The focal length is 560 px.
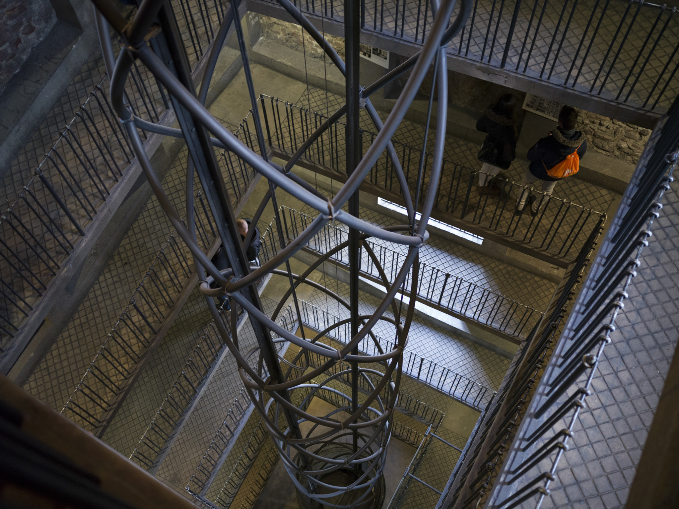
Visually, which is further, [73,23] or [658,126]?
[73,23]

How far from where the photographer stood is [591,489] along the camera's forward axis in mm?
2237

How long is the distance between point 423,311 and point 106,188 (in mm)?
4688

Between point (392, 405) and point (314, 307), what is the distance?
4.90m

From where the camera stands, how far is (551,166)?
493 centimetres

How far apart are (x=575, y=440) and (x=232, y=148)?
74.2 inches

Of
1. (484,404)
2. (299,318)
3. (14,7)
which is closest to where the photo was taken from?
(299,318)

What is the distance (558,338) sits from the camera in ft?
10.3

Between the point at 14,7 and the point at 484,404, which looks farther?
the point at 484,404

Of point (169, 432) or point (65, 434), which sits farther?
point (169, 432)

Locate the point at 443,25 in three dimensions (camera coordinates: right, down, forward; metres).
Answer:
(0.27, -0.58, 1.42)

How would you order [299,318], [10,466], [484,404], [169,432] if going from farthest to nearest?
[484,404], [169,432], [299,318], [10,466]

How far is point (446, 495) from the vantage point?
162 inches

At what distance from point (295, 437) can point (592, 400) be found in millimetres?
2380

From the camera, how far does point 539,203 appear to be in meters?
5.54

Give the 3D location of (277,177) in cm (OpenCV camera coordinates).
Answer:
(-17, -20, 149)

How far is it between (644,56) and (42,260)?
4941mm

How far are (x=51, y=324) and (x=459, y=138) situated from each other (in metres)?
4.77

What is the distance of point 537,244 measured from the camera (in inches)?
215

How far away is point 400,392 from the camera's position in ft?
25.5

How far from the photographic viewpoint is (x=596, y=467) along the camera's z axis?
90.2 inches

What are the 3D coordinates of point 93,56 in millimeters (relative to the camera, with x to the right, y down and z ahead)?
(-2351, -1886, 5316)

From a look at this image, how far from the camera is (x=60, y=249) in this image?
443 centimetres
